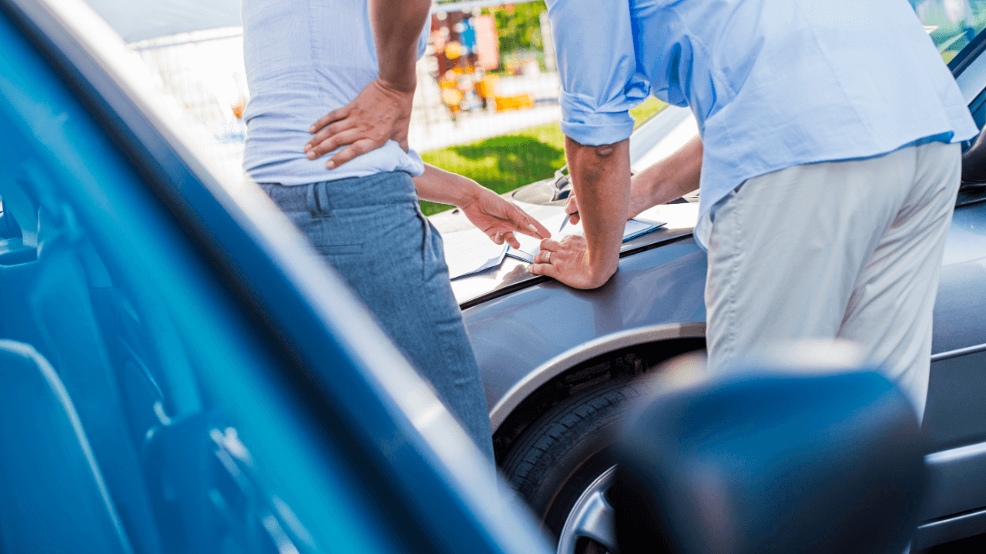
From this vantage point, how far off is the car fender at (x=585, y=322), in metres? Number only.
1.547

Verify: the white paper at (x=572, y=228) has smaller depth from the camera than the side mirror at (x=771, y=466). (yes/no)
no

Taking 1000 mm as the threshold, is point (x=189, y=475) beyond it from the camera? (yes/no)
no

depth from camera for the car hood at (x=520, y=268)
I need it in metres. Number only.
1.699

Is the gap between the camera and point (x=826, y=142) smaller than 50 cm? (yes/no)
no

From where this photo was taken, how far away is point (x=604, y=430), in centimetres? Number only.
153.2

